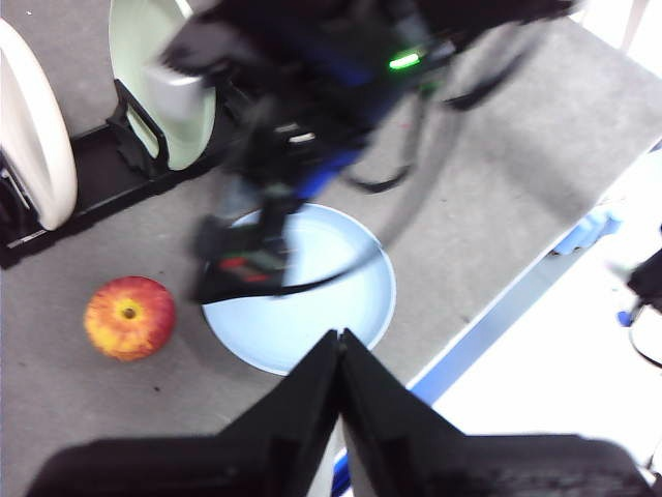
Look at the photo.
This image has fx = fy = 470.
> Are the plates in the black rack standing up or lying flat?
Standing up
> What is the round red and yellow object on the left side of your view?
An apple
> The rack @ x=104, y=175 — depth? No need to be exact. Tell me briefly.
Somewhere near 541 mm.
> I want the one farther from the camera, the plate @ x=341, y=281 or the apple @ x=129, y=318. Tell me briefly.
The plate, by depth.
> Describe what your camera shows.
A blurry dark robot arm reaches over a light-blue plate on a grey surface, with a red and yellow apple to its left, a black rack holding plates at the upper left, and dark gripper fingers at the bottom edge.
